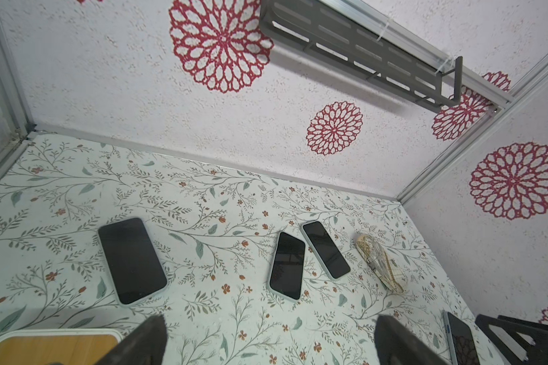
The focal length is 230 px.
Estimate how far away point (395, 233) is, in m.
0.72
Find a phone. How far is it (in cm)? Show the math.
Location: (136, 270)
Endpoints: (120, 221), (145, 297)
Size in pixels = √((145 − 120)² + (297 − 221)²) = 80 px
Real size ≈ 13.9 cm
Distance from the camera = focal length × real size ÷ size in pixels = 230 × 13.9 ÷ 80 = 40.0 cm
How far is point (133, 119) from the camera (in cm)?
54.2
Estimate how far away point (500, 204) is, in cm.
67.4
